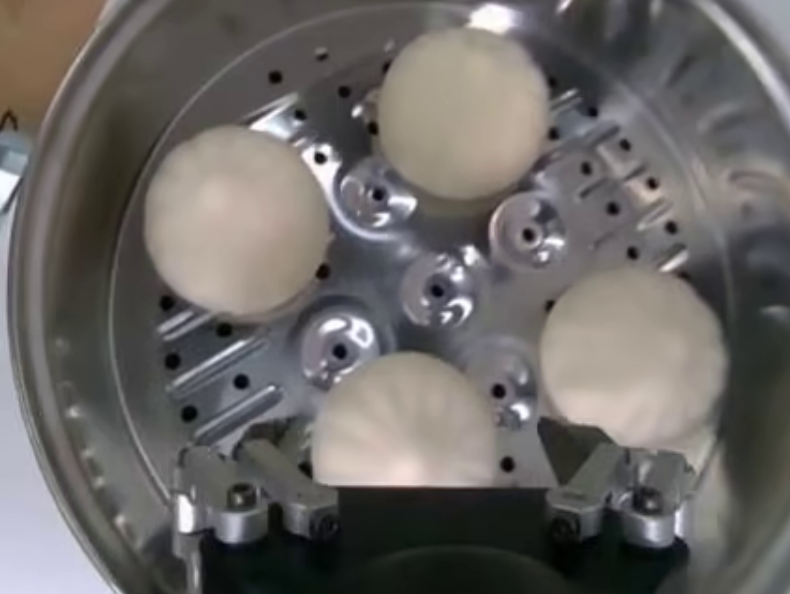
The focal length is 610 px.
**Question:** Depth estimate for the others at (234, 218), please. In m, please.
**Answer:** around 0.226 metres

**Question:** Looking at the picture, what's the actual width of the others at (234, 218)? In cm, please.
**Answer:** around 7.1 centimetres

